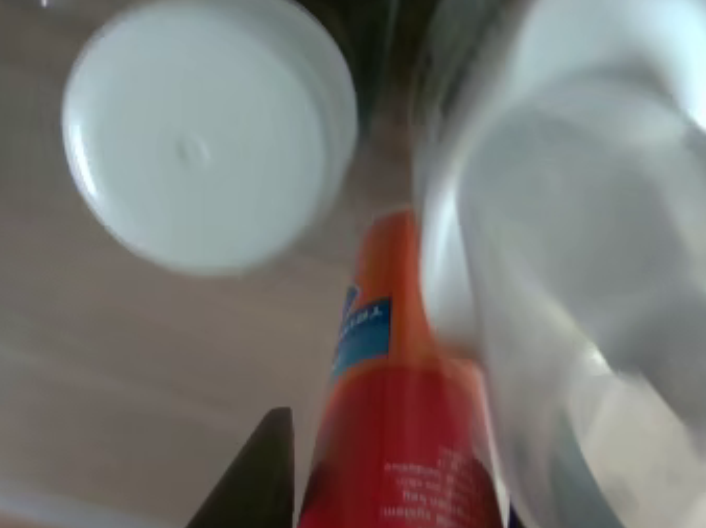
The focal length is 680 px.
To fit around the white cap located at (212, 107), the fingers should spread 32 millimetres.
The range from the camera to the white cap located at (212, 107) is 68 millimetres.
